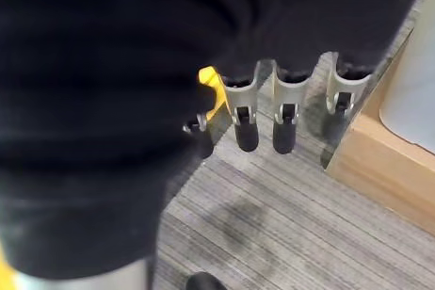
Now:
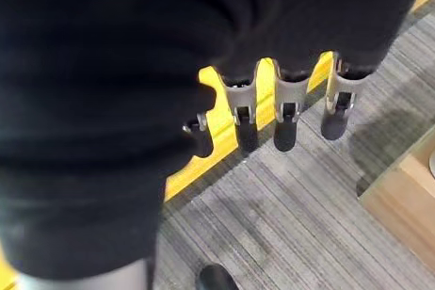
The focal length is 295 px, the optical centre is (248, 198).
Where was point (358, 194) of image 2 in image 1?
[324, 167]
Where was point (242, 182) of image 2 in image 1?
[205, 184]
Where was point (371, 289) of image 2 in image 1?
[359, 256]
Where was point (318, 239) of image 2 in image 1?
[296, 221]
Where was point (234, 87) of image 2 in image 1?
on the gripper
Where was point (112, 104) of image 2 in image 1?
on the gripper
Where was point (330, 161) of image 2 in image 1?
hidden
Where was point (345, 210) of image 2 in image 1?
[314, 185]
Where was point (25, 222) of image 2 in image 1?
on the gripper
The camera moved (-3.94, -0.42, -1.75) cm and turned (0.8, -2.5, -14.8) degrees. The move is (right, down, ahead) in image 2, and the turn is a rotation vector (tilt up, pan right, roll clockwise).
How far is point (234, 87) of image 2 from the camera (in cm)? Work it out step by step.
Same point in image 1: it moves with the camera, so can't triangulate
Estimated depth ≈ 14.3 cm
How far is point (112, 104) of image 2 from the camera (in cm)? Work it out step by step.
Same point in image 1: it moves with the camera, so can't triangulate
Estimated depth ≈ 5.0 cm
